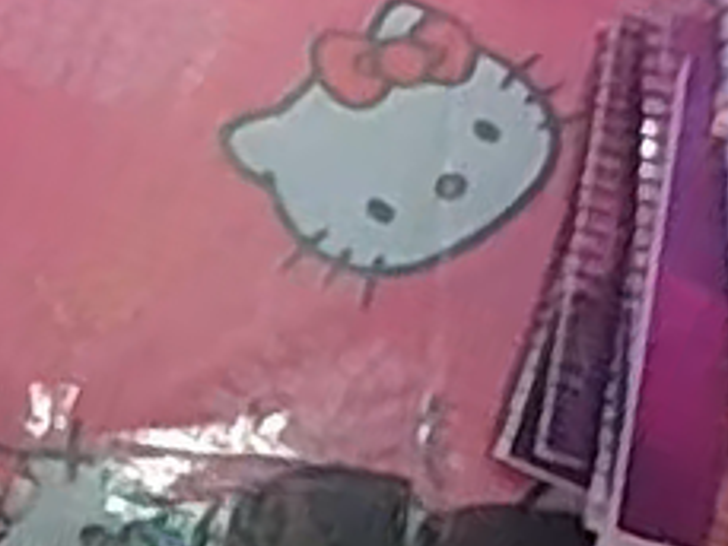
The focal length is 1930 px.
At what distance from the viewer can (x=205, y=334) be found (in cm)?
50.4

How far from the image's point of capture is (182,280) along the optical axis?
1.670 feet

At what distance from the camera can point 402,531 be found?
1.615ft

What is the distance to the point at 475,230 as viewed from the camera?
528 mm

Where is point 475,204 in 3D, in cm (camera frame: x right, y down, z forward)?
(3.0, -1.9, 53.0)

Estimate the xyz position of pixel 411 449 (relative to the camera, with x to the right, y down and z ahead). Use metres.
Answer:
(0.012, 0.044, 0.499)

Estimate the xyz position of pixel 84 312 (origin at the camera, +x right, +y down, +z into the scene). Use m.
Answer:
(-0.073, 0.011, 0.500)

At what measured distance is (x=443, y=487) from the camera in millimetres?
497

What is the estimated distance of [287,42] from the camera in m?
0.541

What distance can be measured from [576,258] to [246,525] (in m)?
0.112

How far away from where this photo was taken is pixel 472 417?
0.504 meters

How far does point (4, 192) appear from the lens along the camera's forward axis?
50.8cm

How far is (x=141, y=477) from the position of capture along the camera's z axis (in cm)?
48.5

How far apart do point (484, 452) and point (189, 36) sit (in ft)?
0.460

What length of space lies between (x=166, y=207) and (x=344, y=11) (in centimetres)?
8.1
